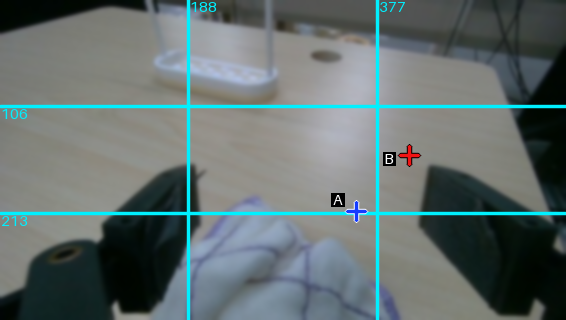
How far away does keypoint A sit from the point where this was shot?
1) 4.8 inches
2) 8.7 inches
2
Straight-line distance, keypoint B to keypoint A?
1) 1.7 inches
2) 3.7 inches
2
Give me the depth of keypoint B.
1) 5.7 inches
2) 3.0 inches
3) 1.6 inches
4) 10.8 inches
4
